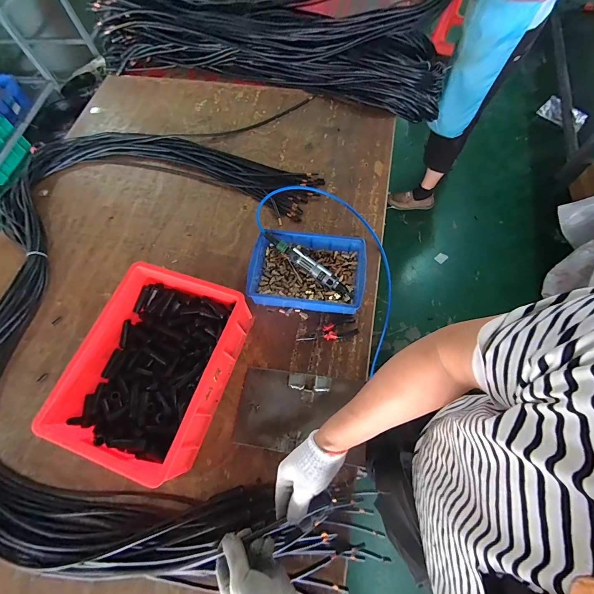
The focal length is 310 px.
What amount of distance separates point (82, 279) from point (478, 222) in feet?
6.344

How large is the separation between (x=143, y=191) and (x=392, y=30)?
106.4cm

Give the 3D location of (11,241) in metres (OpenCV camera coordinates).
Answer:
(-0.875, -0.171, 0.947)

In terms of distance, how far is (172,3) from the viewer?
3.874ft

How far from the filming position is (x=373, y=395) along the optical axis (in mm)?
456

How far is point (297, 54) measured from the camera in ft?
3.785

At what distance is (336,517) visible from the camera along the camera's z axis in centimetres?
64.8

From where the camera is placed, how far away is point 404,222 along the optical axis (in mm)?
1797

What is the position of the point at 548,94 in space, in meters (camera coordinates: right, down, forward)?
(1.716, -1.377, 2.028)

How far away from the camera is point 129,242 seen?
3.091 ft

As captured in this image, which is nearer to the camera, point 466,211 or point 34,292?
point 34,292

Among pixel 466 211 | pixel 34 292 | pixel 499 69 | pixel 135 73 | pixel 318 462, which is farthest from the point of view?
pixel 466 211

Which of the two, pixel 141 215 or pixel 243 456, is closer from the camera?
pixel 243 456

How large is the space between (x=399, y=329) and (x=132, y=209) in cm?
127.6

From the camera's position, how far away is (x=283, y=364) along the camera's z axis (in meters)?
0.800

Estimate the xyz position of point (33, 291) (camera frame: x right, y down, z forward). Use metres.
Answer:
(-0.751, -0.017, 0.883)

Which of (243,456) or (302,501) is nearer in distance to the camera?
(302,501)

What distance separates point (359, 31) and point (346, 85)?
184 mm

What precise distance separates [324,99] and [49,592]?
5.057ft

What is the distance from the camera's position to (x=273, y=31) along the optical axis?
44.93 inches

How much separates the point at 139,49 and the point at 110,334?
1217mm

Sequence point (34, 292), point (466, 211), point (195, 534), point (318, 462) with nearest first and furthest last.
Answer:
point (318, 462) < point (195, 534) < point (34, 292) < point (466, 211)

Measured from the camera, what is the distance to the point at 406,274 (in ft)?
5.668
